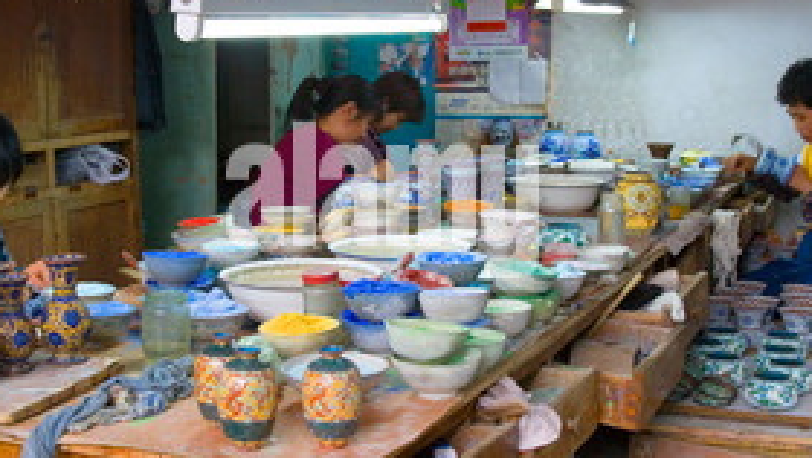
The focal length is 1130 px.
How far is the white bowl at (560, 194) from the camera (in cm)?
422.7
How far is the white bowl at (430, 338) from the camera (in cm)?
226.6
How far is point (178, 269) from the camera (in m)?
2.97
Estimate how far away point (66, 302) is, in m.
2.45
